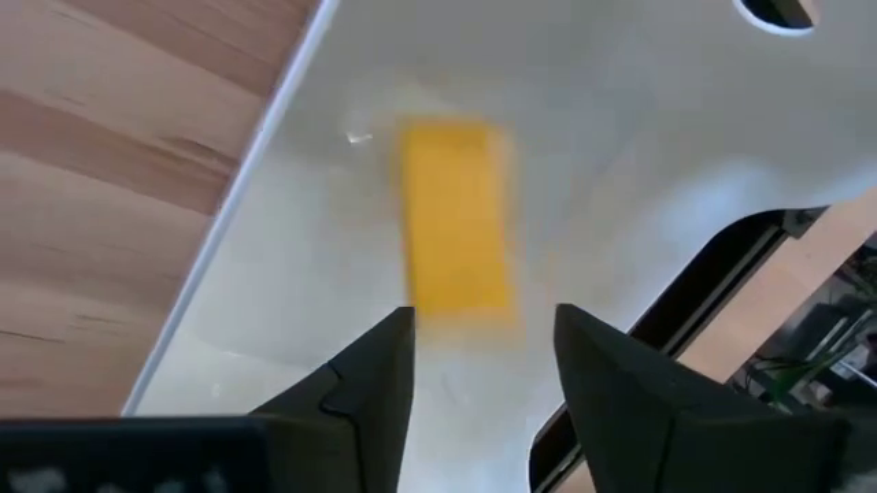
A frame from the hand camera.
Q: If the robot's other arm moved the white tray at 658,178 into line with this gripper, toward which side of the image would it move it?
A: Left.
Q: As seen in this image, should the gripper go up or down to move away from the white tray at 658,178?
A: Down.
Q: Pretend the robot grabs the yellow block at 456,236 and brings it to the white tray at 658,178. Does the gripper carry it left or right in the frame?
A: Right.
